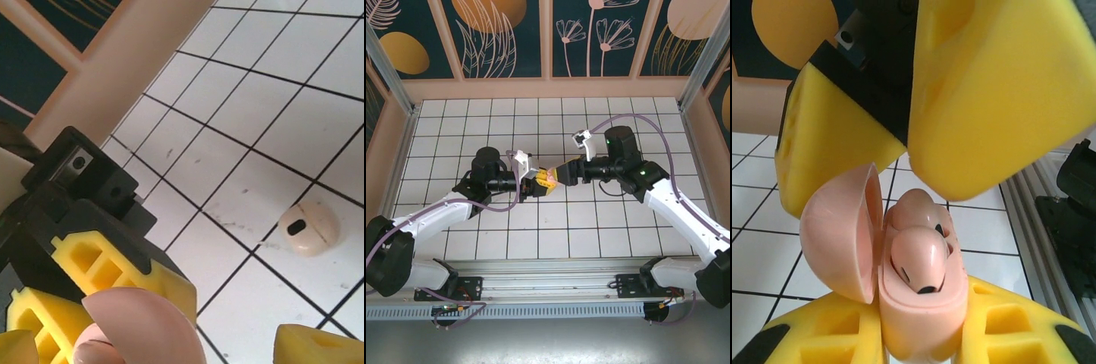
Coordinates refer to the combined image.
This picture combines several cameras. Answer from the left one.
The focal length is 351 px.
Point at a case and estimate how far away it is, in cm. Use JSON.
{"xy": [146, 354], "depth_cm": 8.5}
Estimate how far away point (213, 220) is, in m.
0.43
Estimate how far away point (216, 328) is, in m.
0.37
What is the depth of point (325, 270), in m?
0.32
